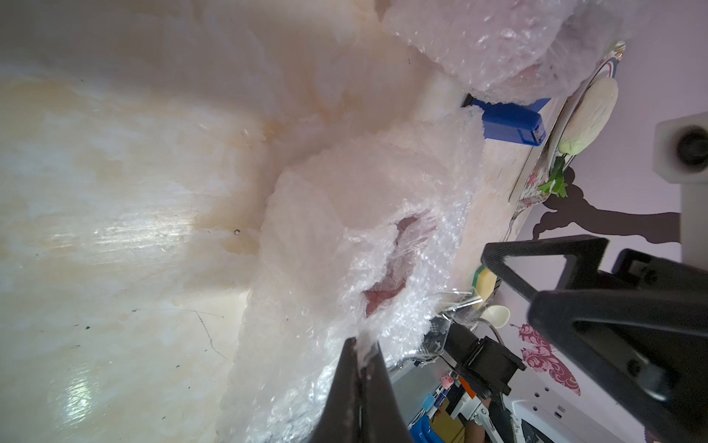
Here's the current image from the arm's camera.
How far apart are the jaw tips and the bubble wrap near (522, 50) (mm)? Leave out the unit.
134
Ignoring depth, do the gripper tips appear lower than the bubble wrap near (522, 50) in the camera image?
yes
